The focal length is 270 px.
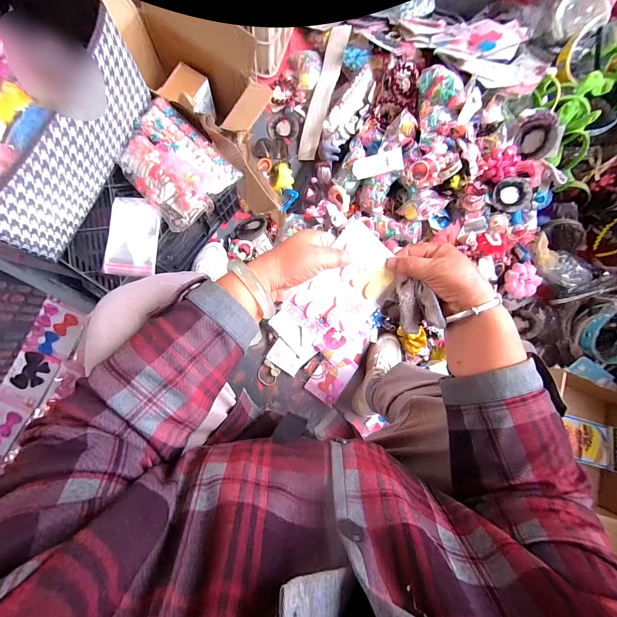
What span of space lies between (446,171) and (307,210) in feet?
1.240

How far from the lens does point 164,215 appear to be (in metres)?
0.561

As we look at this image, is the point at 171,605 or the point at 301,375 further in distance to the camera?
the point at 301,375

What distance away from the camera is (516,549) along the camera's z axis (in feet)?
0.678

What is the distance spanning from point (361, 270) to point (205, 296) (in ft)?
0.593

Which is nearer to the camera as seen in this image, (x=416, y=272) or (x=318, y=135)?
(x=416, y=272)

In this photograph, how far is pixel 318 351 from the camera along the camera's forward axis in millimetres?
764

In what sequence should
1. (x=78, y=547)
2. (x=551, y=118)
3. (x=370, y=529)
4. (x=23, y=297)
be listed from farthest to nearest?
(x=551, y=118)
(x=23, y=297)
(x=370, y=529)
(x=78, y=547)

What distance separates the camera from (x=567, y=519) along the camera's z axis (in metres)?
0.229

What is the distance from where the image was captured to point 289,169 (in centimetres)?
82.0

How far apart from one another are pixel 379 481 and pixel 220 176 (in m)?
0.628

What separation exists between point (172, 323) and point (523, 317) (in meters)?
1.024

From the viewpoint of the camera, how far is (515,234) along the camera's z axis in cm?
80.0

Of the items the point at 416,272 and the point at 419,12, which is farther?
the point at 419,12

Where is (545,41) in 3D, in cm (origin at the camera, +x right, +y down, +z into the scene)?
(69.5, -78.3, 79.5)

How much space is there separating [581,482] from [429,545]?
18.6 cm

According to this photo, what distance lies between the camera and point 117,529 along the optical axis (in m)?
0.149

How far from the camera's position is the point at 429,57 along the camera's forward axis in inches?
31.33

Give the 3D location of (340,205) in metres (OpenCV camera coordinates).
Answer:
(0.093, -0.304, 0.802)

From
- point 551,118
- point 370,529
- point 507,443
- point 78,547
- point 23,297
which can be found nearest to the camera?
point 78,547

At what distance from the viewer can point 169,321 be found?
254 mm

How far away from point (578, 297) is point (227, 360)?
40.29 inches

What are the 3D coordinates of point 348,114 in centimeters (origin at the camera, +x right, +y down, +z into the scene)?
(11.5, -55.4, 77.3)
